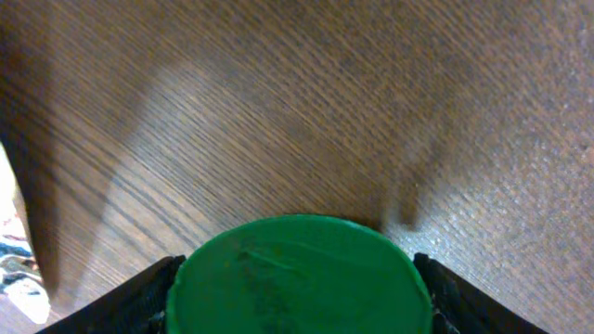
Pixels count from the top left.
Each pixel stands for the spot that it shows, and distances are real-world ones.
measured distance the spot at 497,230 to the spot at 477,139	0.035 m
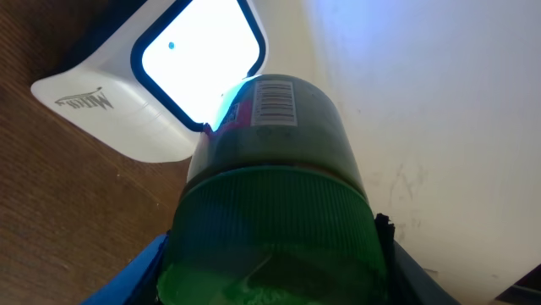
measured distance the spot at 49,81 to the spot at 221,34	0.098 m
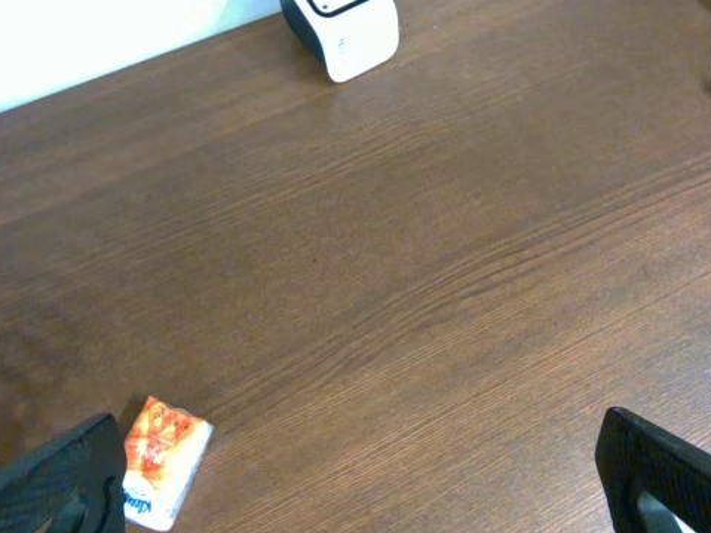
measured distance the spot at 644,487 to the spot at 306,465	0.303 m
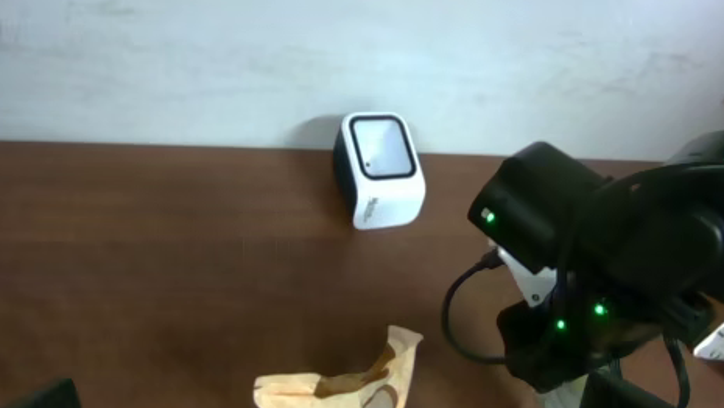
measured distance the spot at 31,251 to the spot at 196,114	0.237 m
